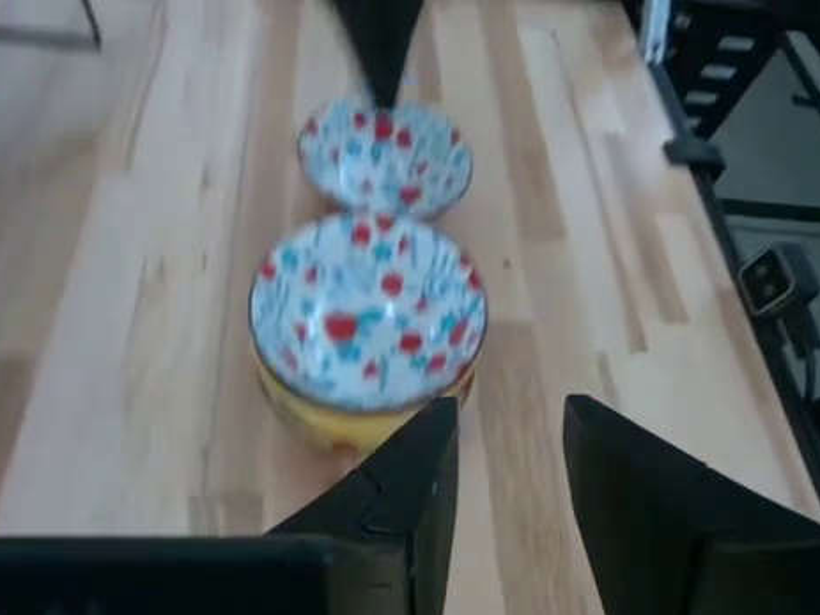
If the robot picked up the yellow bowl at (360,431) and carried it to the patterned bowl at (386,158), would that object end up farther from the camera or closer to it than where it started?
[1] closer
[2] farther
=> [2] farther
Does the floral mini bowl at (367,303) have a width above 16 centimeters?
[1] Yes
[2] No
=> [2] No
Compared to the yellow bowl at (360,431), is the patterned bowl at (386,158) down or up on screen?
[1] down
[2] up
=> [2] up
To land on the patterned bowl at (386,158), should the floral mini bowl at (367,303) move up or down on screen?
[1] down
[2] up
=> [2] up
